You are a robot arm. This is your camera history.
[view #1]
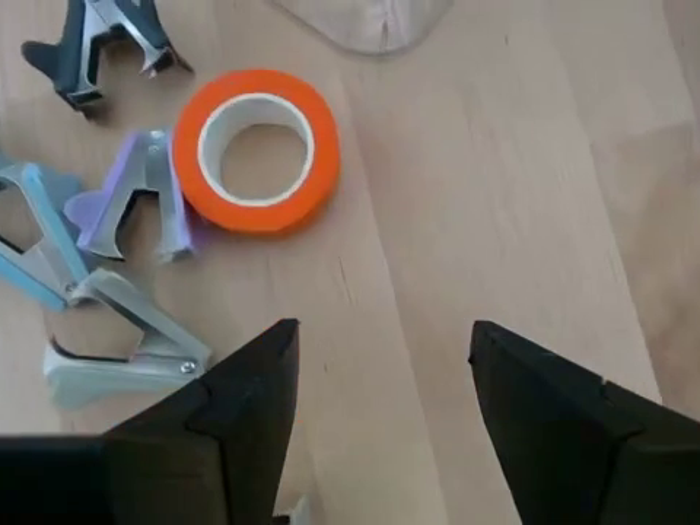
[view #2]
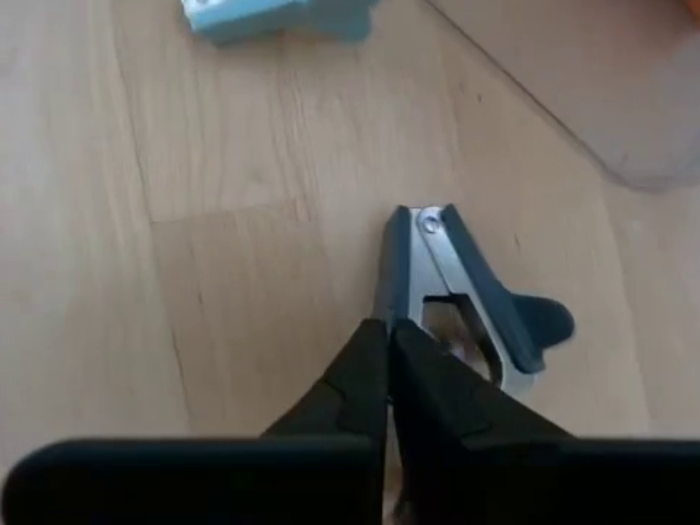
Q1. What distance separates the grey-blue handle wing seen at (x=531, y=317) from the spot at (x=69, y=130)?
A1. Roughly 13.9 cm

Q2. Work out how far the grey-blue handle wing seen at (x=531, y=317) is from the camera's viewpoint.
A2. Roughly 13.5 cm

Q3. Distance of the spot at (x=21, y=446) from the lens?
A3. Roughly 12.4 cm

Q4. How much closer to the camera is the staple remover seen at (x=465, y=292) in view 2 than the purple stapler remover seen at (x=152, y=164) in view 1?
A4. 5.9 cm

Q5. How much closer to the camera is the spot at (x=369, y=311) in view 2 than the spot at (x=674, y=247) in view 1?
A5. 5.6 cm

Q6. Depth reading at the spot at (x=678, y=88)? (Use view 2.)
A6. Roughly 16.2 cm

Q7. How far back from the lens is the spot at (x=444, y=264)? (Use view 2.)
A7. Roughly 12.8 cm

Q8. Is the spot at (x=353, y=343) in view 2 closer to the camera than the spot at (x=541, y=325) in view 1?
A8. Yes

